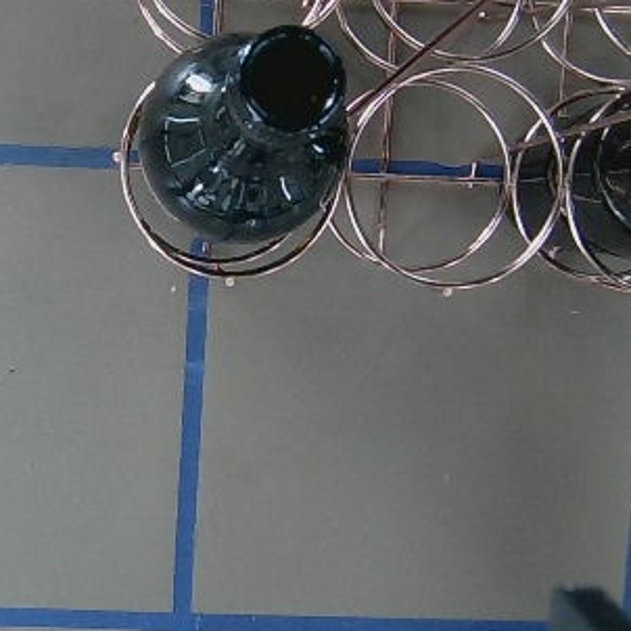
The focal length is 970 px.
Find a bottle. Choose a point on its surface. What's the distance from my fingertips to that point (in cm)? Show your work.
Where the fingertips would meet: at (249, 613), depth ≈ 16.0 cm
Bottle: at (243, 122), depth ≈ 23.5 cm
Forward = object depth - fingertip depth = 23.5 - 16.0 = 7.5 cm
Right of the fingertips ≈ 0.4 cm
Down from the fingertips ≈ -9.1 cm
Total distance = √(forward² + right² + down²) = √(7.5² + 0.4² + (-9.1)²) = 11.8 cm
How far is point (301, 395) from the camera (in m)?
0.495
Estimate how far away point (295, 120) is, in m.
0.229
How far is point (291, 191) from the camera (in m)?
0.314
